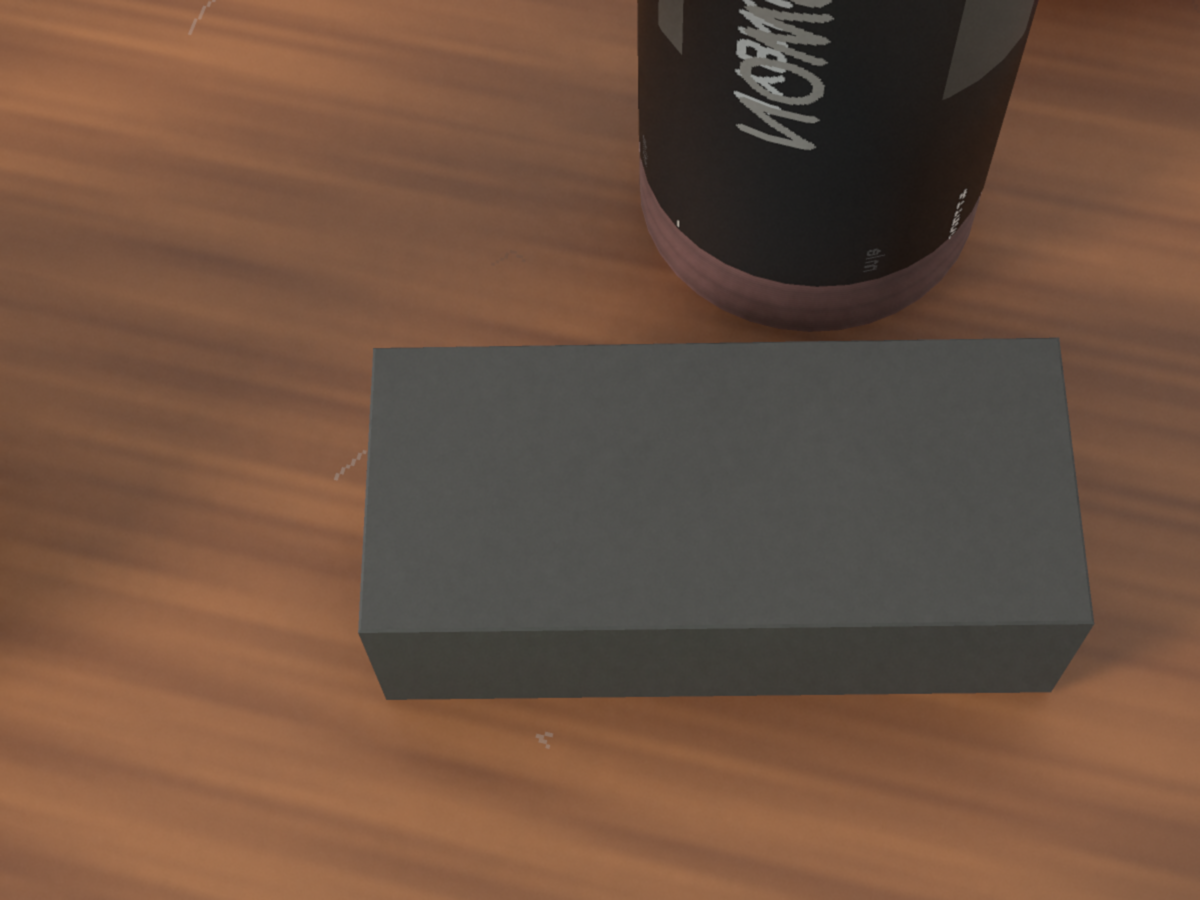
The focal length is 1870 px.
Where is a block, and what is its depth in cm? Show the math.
Location: (721, 520)
Edge pixels: (364, 523), (1080, 514)
Size in pixels = √((1080 − 364)² + (523 − 514)²) = 716 px
Real size ≈ 10.0 cm
Depth = focal length × real size / size in pixels = 1870 × 10.0 / 716 = 26.1 cm
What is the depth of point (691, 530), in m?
0.26
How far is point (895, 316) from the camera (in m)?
0.31
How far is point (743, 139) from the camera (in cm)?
26.6
